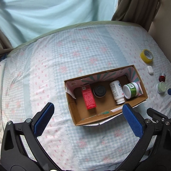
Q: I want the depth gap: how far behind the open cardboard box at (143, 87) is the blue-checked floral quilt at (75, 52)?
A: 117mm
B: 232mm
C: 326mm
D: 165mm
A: D
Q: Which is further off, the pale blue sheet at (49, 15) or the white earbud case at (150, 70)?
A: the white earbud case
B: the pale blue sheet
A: B
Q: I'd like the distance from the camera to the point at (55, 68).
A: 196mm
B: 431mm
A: B
